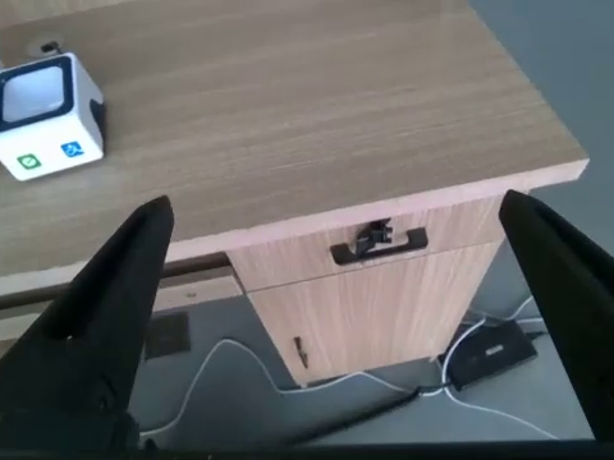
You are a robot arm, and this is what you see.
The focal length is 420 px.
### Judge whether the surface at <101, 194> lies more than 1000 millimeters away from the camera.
no

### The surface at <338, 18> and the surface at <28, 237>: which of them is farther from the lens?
the surface at <338, 18>

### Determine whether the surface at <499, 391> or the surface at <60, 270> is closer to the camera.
the surface at <60, 270>

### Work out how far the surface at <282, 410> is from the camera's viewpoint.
991 millimeters

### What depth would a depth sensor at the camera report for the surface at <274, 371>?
1034 millimeters

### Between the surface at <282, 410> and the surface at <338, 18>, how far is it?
842 millimeters

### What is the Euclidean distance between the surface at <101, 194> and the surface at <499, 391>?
976 millimeters

